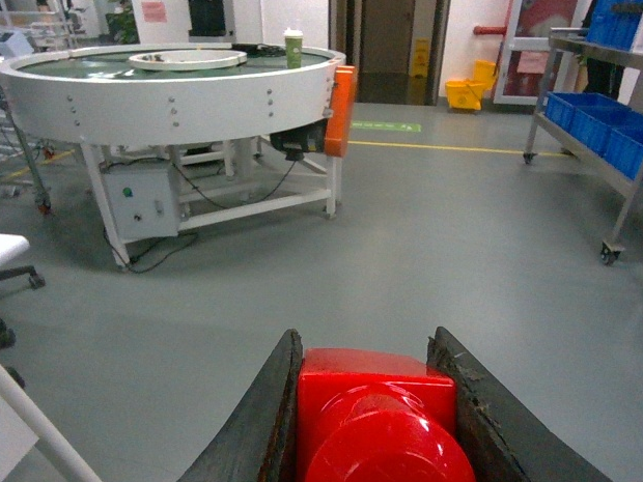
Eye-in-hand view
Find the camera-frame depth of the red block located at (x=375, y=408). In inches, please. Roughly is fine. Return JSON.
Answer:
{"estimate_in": 3}
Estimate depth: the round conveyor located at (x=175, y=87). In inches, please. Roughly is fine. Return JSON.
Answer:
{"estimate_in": 61}
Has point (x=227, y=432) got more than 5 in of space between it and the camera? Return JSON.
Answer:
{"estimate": false}
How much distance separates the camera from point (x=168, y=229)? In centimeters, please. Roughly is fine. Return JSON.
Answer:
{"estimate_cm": 188}
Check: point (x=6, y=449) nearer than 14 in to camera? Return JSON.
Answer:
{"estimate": false}
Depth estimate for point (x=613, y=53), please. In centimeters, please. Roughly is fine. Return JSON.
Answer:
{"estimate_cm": 212}
